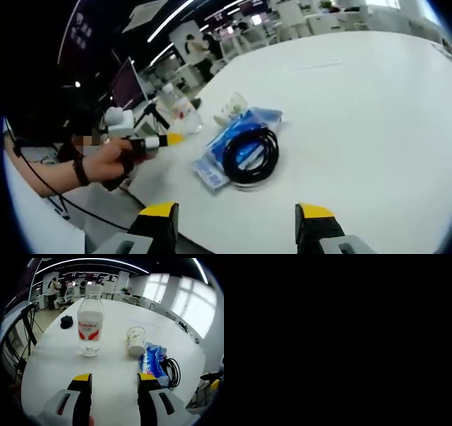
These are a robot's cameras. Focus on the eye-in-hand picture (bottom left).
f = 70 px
Operator: Depth to the white table at x=115, y=373, please. I need it in meters. Tell me briefly.
Robot: 0.179 m or so.
Operator: Depth to the paper cup at x=135, y=340, please. I need it in meters. Tell me briefly.
Robot: 0.213 m or so.
Operator: Depth to the spot at x=86, y=320, please. I need it in meters. Tell me briefly.
Robot: 0.124 m or so.
Operator: Depth to the spot at x=107, y=403, please. I need it in meters. Tell me briefly.
Robot: 0.117 m or so.
